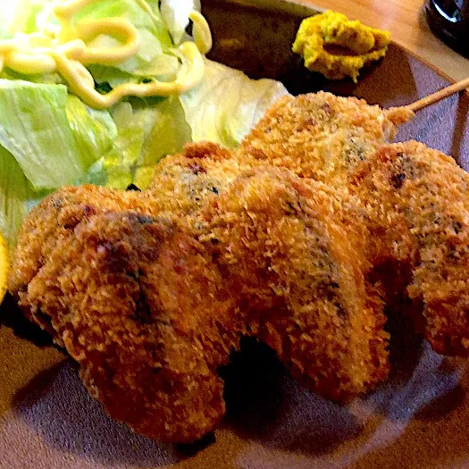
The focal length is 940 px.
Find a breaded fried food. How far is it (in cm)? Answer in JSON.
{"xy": [200, 288], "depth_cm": 25.6}
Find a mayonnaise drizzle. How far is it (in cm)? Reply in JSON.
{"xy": [76, 59], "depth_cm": 32.6}
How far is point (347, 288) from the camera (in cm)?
25.2
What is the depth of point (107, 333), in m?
0.25
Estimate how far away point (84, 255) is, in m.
0.25
